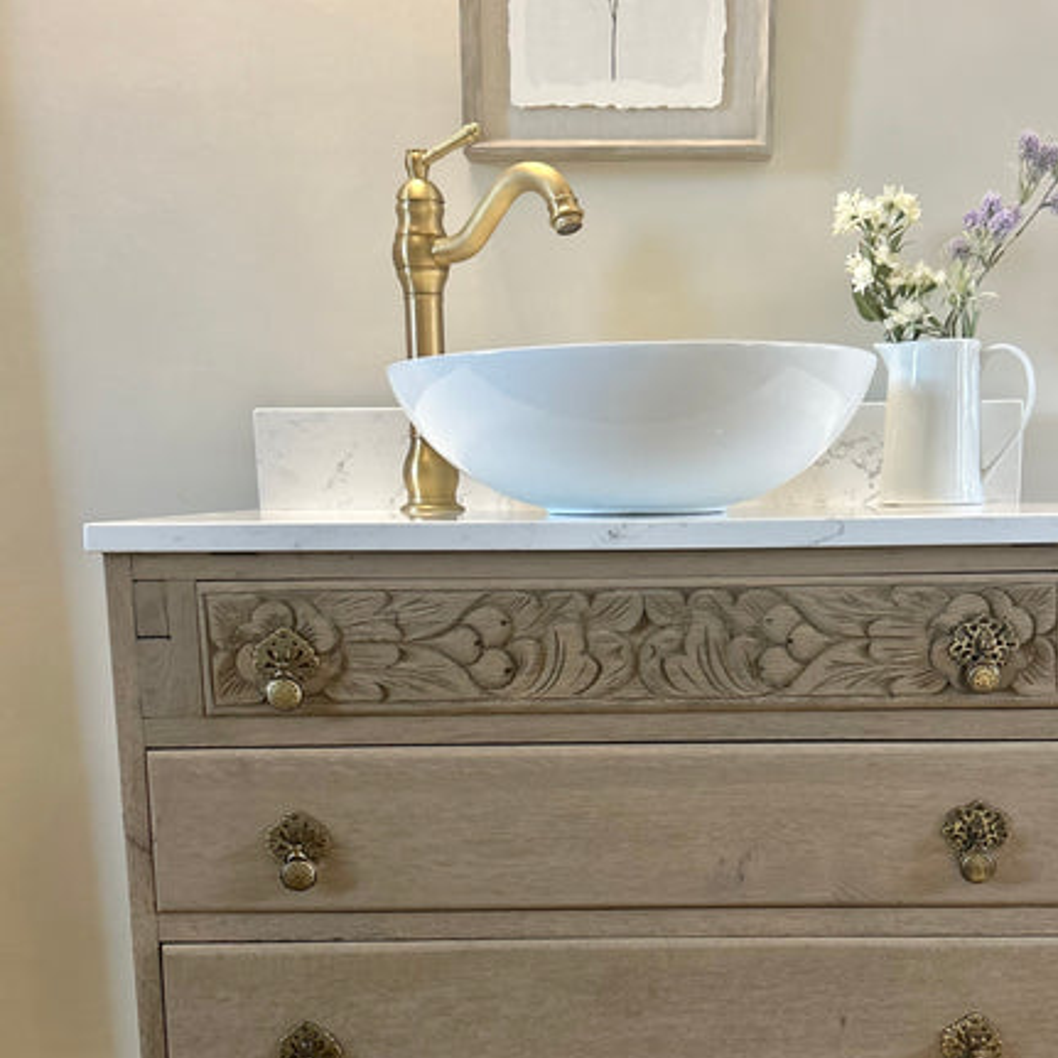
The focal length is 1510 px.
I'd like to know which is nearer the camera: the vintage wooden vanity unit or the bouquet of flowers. the vintage wooden vanity unit
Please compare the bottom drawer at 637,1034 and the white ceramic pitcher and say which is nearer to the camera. the bottom drawer
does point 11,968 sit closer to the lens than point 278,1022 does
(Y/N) N
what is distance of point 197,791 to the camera 42.9 inches
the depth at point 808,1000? 44.1 inches
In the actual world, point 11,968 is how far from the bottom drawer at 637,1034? 31.2 inches
